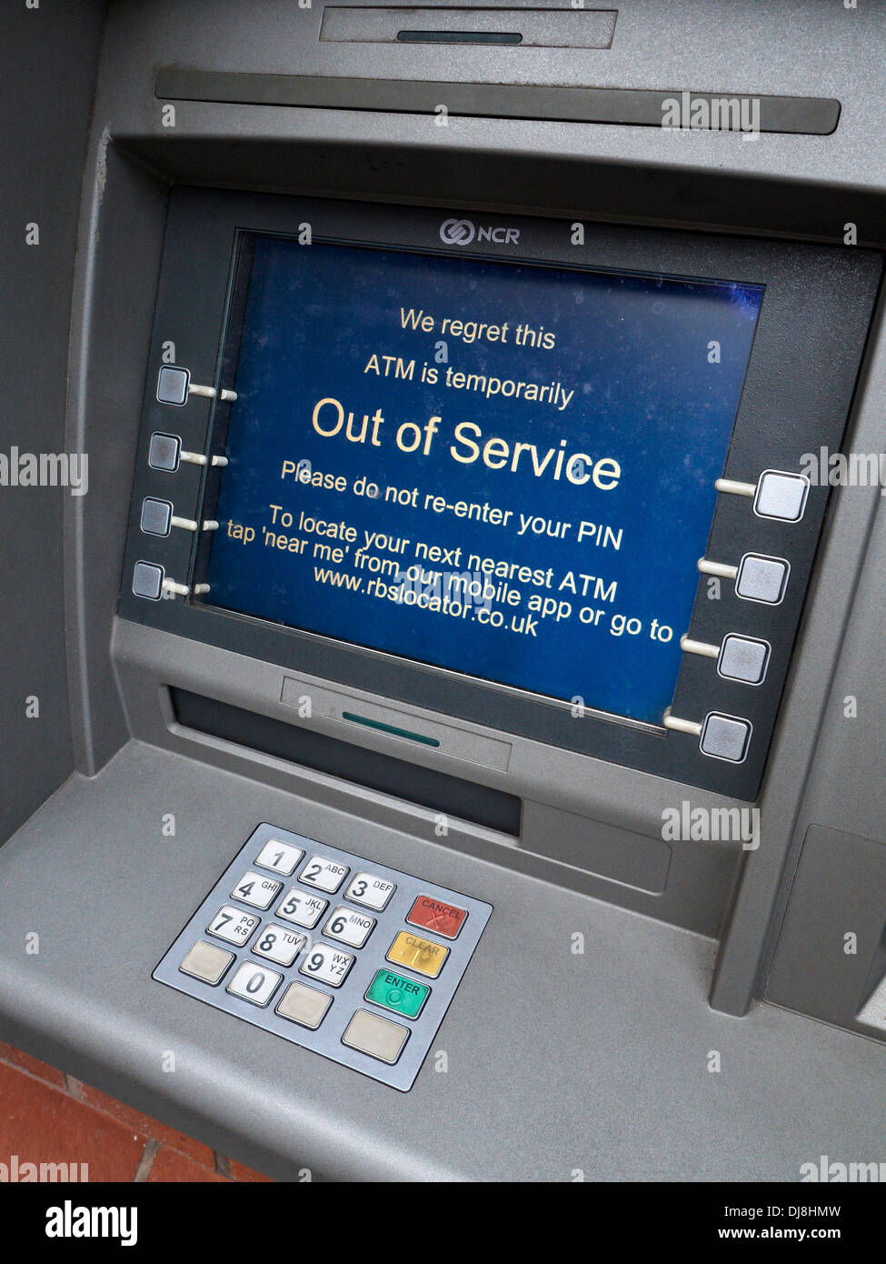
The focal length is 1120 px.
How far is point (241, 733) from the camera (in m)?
0.691
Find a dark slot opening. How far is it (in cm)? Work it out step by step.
Pixel: (349, 761)
Edges: (172, 703), (518, 819)
Size in the image = sqrt((518 - 172)^2 + (819 - 703)^2) = 365 px
Physical size: about 21.7 cm
Depth = focal length * physical size / size in the image = 1120 * 21.7 / 365 = 66.6 cm
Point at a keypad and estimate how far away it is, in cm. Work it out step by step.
Pixel: (329, 953)
Edges: (190, 920), (458, 984)
Size in the image = sqrt((458 - 190)^2 + (984 - 920)^2) = 276 px
Physical size: about 14.6 cm
Depth = focal length * physical size / size in the image = 1120 * 14.6 / 276 = 59.2 cm
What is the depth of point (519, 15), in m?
0.520
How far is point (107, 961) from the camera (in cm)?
59.3
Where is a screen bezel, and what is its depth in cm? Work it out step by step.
Pixel: (771, 386)
Edges: (145, 398), (821, 499)
Size in the image = sqrt((821 - 145)^2 + (499 - 398)^2) = 684 px
Physical size: about 35.0 cm
Depth = focal length * physical size / size in the image = 1120 * 35.0 / 684 = 57.3 cm
